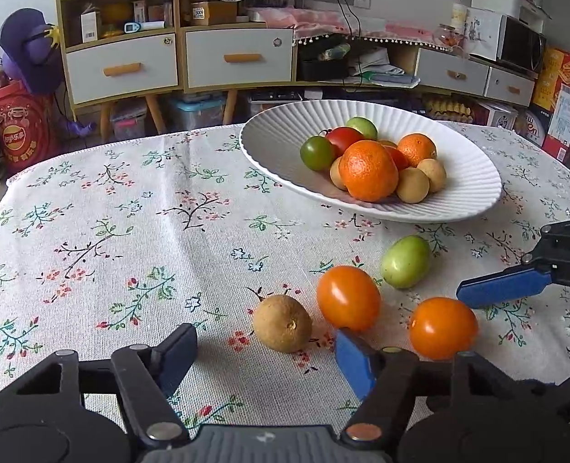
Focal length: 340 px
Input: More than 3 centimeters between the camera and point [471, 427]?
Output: yep
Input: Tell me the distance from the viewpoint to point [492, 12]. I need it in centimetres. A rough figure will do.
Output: about 115 centimeters
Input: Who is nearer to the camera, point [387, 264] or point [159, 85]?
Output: point [387, 264]
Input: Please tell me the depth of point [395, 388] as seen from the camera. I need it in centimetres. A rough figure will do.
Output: about 8 centimeters
